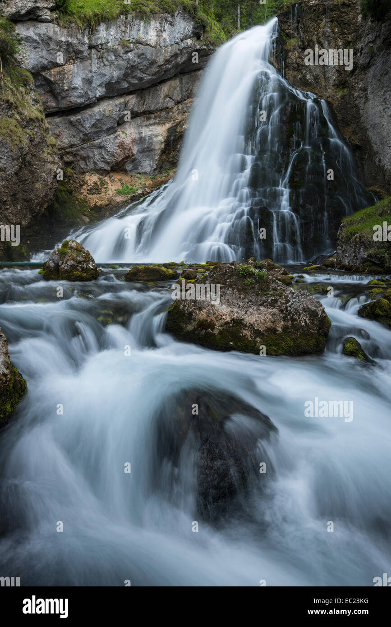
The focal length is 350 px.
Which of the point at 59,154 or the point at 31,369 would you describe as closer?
the point at 31,369

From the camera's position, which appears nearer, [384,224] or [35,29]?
[384,224]

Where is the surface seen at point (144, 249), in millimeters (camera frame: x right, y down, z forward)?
(-2302, -2877, 15758)

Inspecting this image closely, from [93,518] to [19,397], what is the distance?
1658mm

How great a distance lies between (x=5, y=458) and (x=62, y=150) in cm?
2035

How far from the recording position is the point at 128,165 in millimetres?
21516

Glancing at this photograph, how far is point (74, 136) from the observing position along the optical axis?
19.8 meters

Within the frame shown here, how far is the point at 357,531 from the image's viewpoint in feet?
9.74

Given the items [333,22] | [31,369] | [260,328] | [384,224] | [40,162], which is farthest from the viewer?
[333,22]

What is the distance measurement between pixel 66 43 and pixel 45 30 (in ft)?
3.28

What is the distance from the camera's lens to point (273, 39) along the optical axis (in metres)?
21.3

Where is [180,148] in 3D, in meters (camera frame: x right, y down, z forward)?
(-0.92, -10.24, 21.86)

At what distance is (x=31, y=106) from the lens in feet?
48.8

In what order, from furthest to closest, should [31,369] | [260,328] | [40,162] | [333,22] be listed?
[333,22], [40,162], [260,328], [31,369]

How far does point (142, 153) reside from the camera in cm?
2159

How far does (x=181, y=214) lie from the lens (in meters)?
16.6

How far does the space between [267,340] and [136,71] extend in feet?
64.8

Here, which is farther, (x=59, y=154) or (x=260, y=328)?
(x=59, y=154)

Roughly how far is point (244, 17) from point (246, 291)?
38.4m

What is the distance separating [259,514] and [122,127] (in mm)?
22491

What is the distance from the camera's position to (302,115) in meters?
16.9

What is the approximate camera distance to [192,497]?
10.3 feet

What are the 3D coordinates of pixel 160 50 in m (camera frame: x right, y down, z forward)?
(-1.91, -14.29, 19.14)
